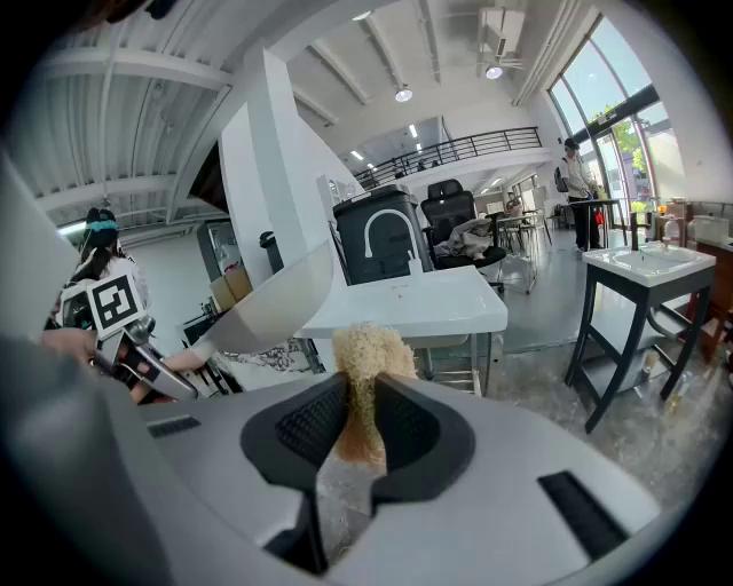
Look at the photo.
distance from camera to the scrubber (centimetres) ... 11
